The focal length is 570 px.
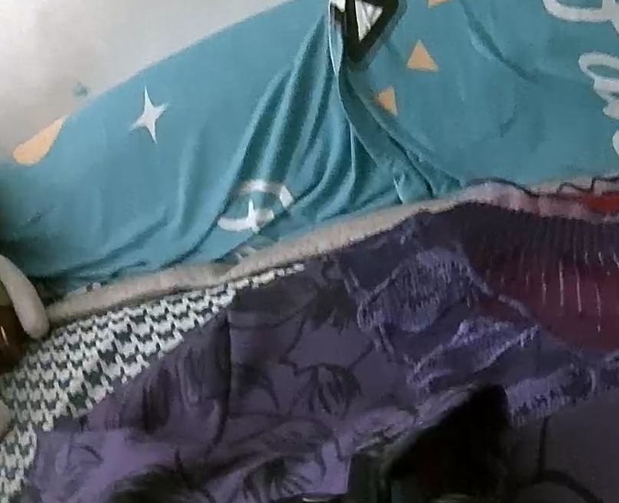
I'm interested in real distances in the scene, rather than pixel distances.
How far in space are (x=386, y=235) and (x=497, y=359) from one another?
4.09 inches

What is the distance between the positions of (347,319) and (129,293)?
0.28 meters

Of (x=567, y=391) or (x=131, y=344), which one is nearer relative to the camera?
(x=567, y=391)

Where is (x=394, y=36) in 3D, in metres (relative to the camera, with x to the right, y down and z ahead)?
(0.054, -0.149, 0.373)

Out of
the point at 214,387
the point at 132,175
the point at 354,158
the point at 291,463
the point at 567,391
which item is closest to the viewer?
the point at 567,391

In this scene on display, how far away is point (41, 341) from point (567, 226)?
1.639 feet

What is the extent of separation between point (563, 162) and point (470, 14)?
116 millimetres

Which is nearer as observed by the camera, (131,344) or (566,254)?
(566,254)

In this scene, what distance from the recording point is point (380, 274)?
0.30 meters

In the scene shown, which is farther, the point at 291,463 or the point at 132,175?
the point at 132,175

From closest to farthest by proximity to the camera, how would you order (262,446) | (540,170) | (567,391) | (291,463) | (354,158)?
(567,391) < (291,463) < (262,446) < (540,170) < (354,158)

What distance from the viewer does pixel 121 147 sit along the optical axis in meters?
0.51

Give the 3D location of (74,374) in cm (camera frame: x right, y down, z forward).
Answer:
(-20.1, 9.7, 44.8)

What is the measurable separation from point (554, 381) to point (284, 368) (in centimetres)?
14.3

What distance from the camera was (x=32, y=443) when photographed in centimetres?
39.5

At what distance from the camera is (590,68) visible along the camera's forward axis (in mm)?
320

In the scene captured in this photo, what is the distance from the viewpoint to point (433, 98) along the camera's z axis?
0.37m

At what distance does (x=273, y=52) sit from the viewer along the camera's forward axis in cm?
41.9

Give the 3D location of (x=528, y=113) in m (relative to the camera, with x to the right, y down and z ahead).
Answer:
(0.139, -0.093, 0.346)

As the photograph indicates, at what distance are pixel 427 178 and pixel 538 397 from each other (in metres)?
0.21

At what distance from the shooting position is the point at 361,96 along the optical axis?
15.34 inches

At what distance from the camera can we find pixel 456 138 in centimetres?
37.2

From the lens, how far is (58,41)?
0.60 m
